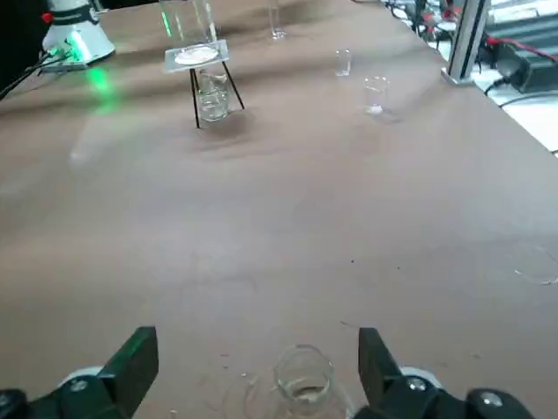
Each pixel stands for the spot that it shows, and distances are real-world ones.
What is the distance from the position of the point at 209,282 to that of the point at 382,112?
0.482 metres

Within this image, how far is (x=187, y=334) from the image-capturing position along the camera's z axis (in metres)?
0.392

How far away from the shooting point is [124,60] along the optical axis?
108.7 centimetres

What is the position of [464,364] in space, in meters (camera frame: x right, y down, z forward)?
(0.184, 0.154, 0.335)

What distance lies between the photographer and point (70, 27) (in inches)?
40.19

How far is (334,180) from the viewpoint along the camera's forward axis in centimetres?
55.4

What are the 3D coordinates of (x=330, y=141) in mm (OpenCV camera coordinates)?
(95, -126, 633)

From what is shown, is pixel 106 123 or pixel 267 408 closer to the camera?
pixel 267 408

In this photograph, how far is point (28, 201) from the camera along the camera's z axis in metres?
0.609

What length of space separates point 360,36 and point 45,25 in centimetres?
104.6

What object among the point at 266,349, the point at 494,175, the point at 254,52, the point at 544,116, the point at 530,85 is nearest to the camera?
the point at 266,349

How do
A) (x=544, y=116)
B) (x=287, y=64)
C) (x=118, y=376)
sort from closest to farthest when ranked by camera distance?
1. (x=118, y=376)
2. (x=544, y=116)
3. (x=287, y=64)

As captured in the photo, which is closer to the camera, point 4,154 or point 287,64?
point 4,154

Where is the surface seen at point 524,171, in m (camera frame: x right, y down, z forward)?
(0.377, -0.058, 0.518)

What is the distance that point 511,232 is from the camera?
1.446ft

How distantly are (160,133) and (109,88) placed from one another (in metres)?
0.346

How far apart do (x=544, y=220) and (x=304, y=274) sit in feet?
1.070

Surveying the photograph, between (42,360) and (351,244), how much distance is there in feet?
1.298

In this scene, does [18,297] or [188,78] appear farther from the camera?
[188,78]

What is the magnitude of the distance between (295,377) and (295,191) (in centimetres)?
28.3

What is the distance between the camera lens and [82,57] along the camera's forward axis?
1.058 m

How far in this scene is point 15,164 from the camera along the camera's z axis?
2.318 feet

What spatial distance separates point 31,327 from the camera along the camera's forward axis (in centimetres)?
42.2
